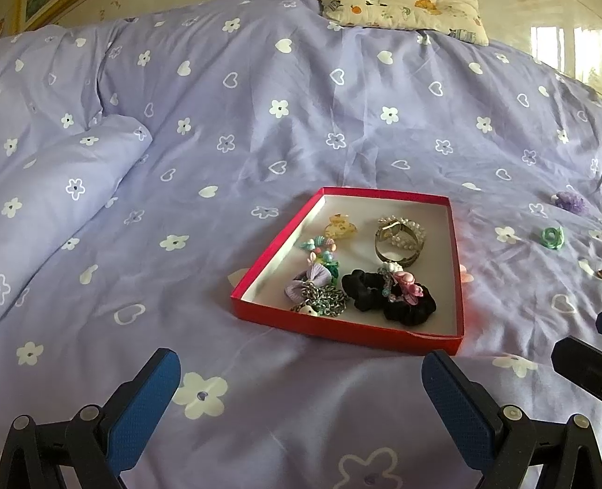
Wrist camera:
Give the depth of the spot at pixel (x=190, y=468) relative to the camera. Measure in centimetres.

around 13.3 centimetres

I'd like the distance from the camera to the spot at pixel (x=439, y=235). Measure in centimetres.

around 35.8 centimetres

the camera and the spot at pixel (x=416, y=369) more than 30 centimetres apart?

nope

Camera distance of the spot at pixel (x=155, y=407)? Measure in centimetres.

around 7.5 centimetres

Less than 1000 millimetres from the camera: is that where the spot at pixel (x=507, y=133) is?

yep

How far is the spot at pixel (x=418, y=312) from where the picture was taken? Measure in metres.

around 0.236 metres

